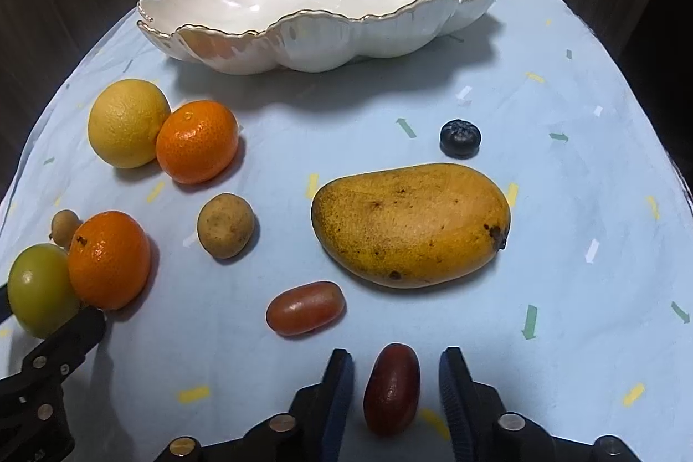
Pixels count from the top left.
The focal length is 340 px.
<question>Which of these is closer to the viewer: the dark red fruit seen at (x=392, y=389) or the white bowl? Reply in plain English.</question>
<answer>Measured from the camera, the closer of the dark red fruit seen at (x=392, y=389) and the white bowl is the dark red fruit.</answer>
<question>What width must the gripper clear to close on the lighter red fruit seen at (x=306, y=307) (centimeters)? Round it. Reply in plain English.</question>
<answer>The breadth of the lighter red fruit seen at (x=306, y=307) is about 2 cm.</answer>
<question>Estimate, in the real 3D scene, the distance from the white bowl seen at (x=308, y=48) to the lighter red fruit seen at (x=306, y=307). I need it in centimeters. Round it. Reply in plain English.</question>
<answer>Measured in 3D, the distance from the white bowl to the lighter red fruit seen at (x=306, y=307) is 12 cm.</answer>
